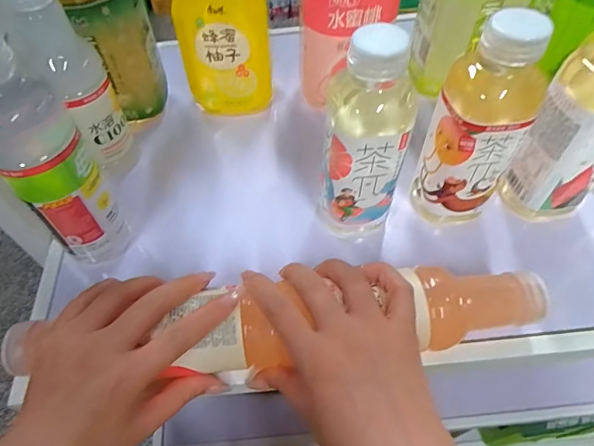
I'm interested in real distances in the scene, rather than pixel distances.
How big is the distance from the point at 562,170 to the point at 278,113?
11.85 inches

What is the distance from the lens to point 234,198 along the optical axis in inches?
17.19

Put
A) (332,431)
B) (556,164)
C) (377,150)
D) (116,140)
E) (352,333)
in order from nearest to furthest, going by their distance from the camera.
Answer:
(332,431)
(352,333)
(377,150)
(556,164)
(116,140)

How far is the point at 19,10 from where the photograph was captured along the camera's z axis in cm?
34.1

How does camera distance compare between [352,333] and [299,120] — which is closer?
[352,333]

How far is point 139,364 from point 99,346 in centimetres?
2.9

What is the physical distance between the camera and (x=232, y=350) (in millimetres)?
292

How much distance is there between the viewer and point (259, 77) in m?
0.469

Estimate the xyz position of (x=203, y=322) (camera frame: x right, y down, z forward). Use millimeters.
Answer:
(-62, 67, 274)

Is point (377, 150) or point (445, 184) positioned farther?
point (445, 184)

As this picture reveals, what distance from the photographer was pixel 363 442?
0.233 m

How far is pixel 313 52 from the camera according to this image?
1.490 feet

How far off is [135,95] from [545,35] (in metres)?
0.404

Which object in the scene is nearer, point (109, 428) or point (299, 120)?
point (109, 428)

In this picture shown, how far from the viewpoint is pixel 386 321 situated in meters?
0.277

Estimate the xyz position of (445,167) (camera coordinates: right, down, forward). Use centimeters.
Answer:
(12.3, -4.6, 35.7)

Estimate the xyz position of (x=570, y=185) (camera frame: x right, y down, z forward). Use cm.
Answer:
(23.2, -3.2, 37.1)

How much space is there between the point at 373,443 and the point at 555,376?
838 millimetres

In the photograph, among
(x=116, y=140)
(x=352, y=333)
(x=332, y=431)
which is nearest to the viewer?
(x=332, y=431)

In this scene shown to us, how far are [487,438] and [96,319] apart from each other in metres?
0.941

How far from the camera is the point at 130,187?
443 mm

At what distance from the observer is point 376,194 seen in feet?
1.178

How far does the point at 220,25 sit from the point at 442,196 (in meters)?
0.271
